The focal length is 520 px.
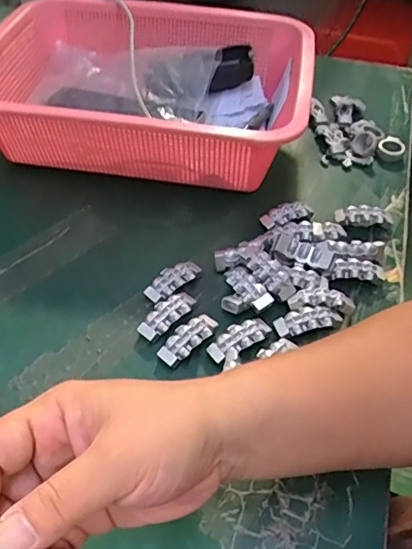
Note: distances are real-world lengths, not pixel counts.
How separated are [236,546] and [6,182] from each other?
368 millimetres

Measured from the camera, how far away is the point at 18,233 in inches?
17.21

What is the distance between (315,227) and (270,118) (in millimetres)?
168

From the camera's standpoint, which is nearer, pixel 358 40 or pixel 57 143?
pixel 57 143

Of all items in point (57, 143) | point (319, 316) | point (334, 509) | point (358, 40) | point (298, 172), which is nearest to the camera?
point (334, 509)

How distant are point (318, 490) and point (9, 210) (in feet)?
1.105

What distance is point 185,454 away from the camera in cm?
21.1

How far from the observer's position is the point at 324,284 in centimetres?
40.3

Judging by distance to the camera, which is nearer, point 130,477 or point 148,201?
point 130,477

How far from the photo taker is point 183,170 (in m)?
0.462

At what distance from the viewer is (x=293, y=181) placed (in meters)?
0.503

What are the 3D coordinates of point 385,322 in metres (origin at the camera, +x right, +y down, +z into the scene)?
(0.103, 0.028, 0.305)

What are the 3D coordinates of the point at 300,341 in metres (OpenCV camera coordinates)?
(0.067, 0.048, 0.372)

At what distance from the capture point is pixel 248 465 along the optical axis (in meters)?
0.246

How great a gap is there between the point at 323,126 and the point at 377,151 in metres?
0.060

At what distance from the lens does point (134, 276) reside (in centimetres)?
40.9

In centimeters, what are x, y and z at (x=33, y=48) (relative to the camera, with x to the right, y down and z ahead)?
(-17.8, -23.2, 54.4)

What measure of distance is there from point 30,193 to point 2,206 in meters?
0.028

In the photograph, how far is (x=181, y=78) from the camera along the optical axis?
0.500 m

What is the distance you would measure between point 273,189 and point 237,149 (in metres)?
0.087

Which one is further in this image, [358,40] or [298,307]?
[358,40]

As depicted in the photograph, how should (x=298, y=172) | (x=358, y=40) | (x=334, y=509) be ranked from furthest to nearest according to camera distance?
(x=358, y=40) → (x=298, y=172) → (x=334, y=509)

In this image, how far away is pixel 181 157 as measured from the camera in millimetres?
443
